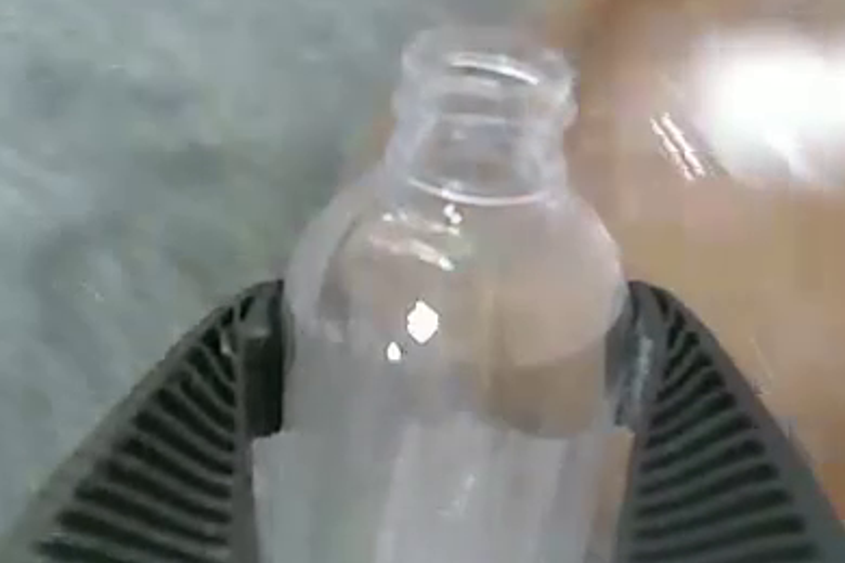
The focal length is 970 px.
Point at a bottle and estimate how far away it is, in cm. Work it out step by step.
Pixel: (464, 358)
Edge pixels: (290, 336), (606, 376)
Apparent size = √((606 − 290)² + (376 − 336)²) = 319 px
True size ≈ 4.2 cm
Distance = focal length × true size ÷ apparent size = 970 × 4.2 ÷ 319 = 12.8 cm
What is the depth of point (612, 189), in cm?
28.2
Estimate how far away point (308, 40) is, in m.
0.282
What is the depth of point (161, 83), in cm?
26.9
